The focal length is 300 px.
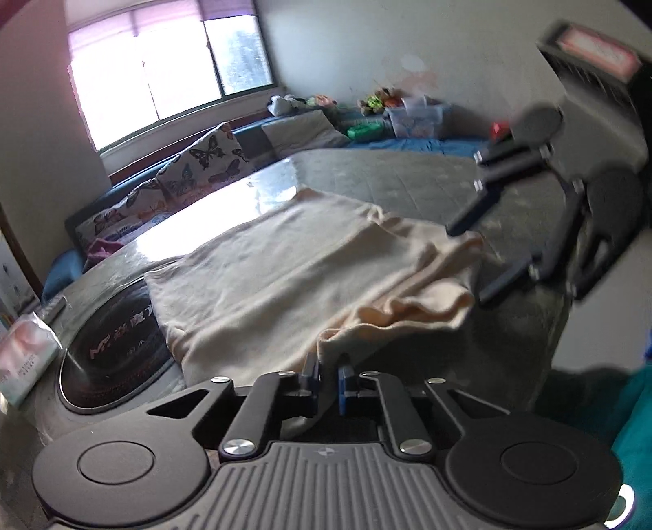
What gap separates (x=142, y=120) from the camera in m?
2.035

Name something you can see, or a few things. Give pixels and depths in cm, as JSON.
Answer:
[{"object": "cream garment", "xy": [285, 261], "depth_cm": 31.1}, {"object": "dark round table", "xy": [387, 175], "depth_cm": 47.9}, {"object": "round black hob inset", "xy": [110, 347], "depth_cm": 27.3}]

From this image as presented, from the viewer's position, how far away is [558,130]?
145 mm

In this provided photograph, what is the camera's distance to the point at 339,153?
0.676 metres

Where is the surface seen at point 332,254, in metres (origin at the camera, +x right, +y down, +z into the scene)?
(0.005, -0.029, 0.273)

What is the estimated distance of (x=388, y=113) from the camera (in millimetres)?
1918

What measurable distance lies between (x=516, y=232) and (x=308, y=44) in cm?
298.6

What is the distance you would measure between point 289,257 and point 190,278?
0.129 m

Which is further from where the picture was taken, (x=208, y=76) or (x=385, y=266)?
(x=208, y=76)

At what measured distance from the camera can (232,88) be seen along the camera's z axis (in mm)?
2500

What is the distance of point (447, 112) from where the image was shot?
1.707 meters

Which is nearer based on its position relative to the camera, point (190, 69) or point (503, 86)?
point (503, 86)

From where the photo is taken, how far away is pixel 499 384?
0.155 metres

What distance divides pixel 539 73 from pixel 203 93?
9.319ft

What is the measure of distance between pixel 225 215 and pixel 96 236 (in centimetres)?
142.9

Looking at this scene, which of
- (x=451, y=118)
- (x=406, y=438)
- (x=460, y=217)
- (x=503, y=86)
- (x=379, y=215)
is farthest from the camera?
(x=451, y=118)

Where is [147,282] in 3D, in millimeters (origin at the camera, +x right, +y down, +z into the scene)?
(-229, -5, 340)

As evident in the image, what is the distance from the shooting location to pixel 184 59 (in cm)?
204.0
